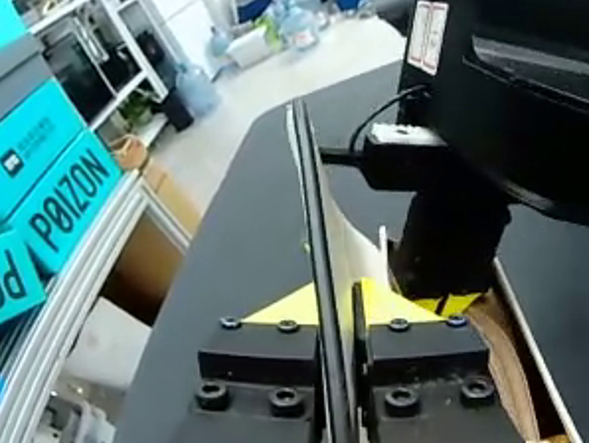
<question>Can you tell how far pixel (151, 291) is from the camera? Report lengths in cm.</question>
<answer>121.3</answer>
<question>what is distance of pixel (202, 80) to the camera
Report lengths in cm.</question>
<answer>383.8</answer>
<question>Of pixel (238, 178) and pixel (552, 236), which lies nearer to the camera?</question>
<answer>pixel (552, 236)</answer>
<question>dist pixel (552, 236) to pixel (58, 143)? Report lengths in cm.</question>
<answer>97.9</answer>
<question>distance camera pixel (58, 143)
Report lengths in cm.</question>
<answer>87.1</answer>
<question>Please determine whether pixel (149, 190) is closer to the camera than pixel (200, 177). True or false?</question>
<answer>true</answer>
